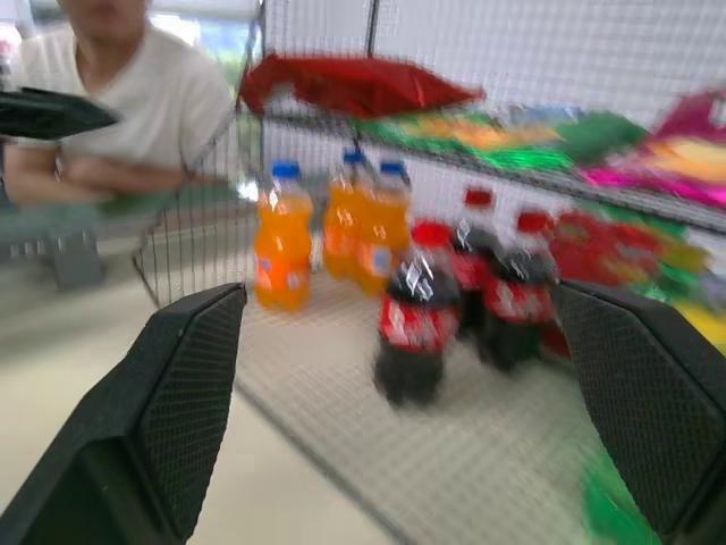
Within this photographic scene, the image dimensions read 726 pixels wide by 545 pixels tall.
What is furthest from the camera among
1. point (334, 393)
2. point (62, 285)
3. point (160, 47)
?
point (160, 47)

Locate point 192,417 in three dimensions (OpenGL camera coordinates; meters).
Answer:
(-0.026, -0.023, -0.071)

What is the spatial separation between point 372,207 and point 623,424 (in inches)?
18.42

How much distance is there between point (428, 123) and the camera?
34.8 centimetres

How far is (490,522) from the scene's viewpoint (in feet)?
0.919

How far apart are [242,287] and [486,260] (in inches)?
14.51

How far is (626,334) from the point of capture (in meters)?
0.076

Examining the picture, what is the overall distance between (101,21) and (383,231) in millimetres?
640

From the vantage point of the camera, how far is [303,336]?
0.461 metres

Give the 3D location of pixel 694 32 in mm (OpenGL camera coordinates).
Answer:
(543, 389, -715)

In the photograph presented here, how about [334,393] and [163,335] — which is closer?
[163,335]

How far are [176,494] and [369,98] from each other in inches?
12.54

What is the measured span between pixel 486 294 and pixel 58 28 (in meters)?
0.916

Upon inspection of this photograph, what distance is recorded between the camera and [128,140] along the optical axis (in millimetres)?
877

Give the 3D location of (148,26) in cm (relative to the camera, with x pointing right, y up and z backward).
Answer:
(-39.9, 46.9, -84.0)

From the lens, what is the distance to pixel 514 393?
1.321 ft

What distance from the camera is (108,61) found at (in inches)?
32.30

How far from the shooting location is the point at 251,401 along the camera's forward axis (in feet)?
1.187

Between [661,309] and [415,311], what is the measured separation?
0.293 m

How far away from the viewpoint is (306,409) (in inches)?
14.15

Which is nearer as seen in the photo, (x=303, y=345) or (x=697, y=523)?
(x=697, y=523)

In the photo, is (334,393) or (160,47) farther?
(160,47)

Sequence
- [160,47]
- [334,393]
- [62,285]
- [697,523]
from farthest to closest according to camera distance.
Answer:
[160,47] → [62,285] → [334,393] → [697,523]
